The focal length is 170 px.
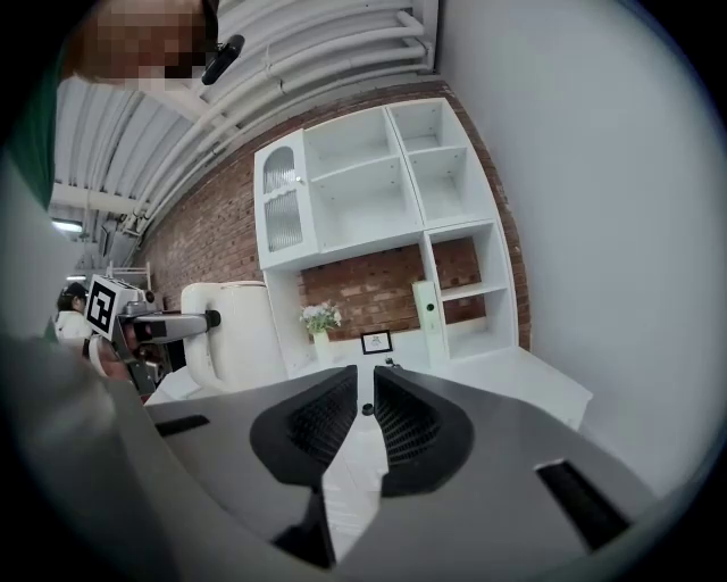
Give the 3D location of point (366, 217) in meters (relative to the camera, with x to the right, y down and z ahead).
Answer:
(0.006, -0.356, 0.861)

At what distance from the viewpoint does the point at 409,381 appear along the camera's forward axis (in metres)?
0.086

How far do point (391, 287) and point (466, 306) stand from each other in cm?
42.1

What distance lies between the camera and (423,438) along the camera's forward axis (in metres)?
0.060

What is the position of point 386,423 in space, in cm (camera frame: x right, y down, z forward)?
(1.3, 8.6, 9.0)

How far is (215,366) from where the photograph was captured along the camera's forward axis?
0.201m

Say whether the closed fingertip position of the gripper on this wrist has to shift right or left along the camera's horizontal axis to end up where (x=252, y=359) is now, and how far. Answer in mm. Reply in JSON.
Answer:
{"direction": "left", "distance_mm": 183}

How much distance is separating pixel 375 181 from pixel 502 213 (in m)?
0.750

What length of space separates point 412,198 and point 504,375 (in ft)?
2.231

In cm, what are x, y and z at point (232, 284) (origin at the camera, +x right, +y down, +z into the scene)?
(-21.9, -0.2, 24.2)

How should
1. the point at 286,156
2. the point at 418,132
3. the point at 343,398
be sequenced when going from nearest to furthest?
the point at 343,398 < the point at 286,156 < the point at 418,132

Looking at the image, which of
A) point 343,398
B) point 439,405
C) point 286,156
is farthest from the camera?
point 286,156

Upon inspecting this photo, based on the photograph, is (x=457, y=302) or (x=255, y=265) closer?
(x=457, y=302)

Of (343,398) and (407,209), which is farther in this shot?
(407,209)

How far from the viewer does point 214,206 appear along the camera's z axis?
1.194 m

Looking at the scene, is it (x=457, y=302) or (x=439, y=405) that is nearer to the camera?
(x=439, y=405)

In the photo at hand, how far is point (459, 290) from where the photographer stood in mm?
667

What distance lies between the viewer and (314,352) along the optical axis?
93.7 centimetres

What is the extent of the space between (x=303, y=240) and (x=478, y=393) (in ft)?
2.295

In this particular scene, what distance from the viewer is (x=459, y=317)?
84.6 centimetres

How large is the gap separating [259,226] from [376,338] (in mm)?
787

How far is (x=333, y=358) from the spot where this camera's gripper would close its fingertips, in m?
0.841

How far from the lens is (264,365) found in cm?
26.3

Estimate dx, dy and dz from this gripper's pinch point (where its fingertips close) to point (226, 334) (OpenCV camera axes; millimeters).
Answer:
(-208, 23, 112)

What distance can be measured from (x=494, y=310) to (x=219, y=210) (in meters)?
2.080

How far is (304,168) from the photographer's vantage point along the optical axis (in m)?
0.640

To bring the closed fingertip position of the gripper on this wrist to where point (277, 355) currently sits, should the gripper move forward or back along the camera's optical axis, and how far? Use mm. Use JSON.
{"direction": "forward", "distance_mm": 195}
